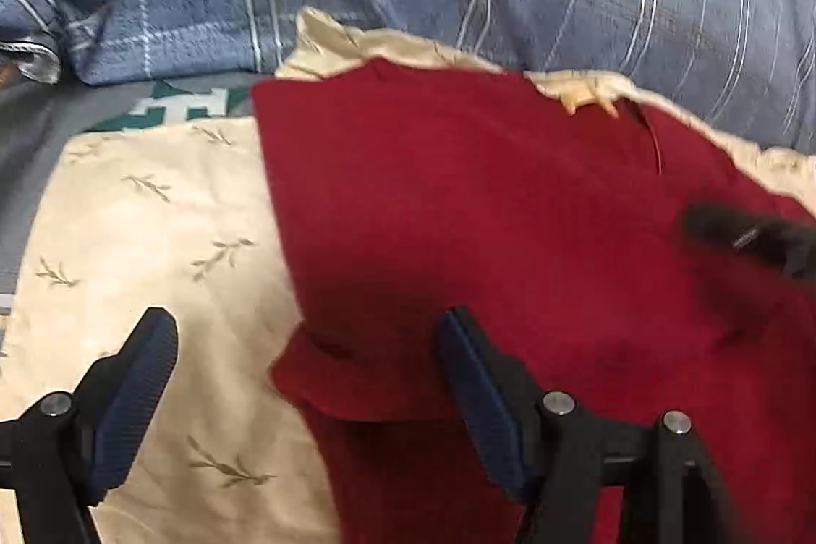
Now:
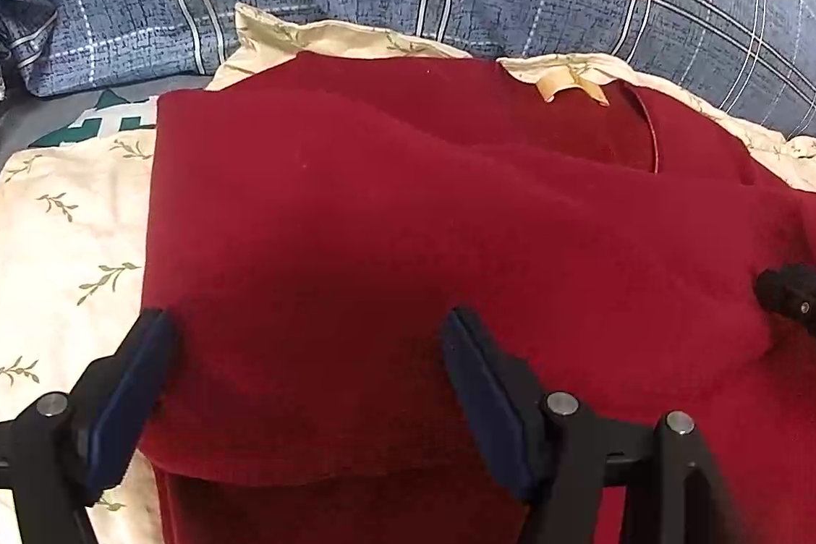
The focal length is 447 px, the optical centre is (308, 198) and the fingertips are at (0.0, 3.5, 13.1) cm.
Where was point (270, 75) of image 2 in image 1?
[352, 76]
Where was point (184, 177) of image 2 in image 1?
[293, 159]
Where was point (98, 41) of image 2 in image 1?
[153, 32]
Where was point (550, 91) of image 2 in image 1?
[571, 104]
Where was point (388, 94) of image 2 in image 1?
[452, 98]
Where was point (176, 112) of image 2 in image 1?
[275, 99]
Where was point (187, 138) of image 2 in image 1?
[291, 123]
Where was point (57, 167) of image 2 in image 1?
[132, 150]
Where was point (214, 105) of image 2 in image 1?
[318, 99]
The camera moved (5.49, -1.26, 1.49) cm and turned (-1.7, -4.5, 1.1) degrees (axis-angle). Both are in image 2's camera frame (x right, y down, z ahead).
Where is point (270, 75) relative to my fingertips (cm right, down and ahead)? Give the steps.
In image 1: (352, 76)
Lens distortion: small
Without the rotation = (352, 76) rotated by (1.7, 4.5, -1.1) degrees = (386, 59)
Parallax in x = 386 - 270 = 116 px
Pixels from centre = 386 - 308 = 78 px
Depth = (focal length * move right - pixels from centre * move ahead) / parallax = (447 * 5.49 - 78 * 1.49) / 116 = (2454.03 - 116.22) / 116 = 2337.81 / 116 = 20.2 cm
Right of the camera: about -1.8 cm
Down from the camera: about -5.7 cm
Offset = (right, down, depth) - fingertips = (-1.8, -5.7, 20.2) - (0.0, 3.5, 13.1) = (-1.8, -9.2, 7.1) cm
If I closed now, would that point be between the fingertips? no
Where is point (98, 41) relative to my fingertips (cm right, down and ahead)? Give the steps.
In image 1: (153, 32)
Lens distortion: too large to triangulate
Depth by eye: about 25.6 cm
Right of the camera: about -13.8 cm
Down from the camera: about -10.2 cm
Offset = (right, down, depth) - fingertips = (-13.8, -10.2, 25.6) - (0.0, 3.5, 13.1) = (-13.8, -13.7, 12.5) cm
If I closed now, would that point be between the fingertips? no
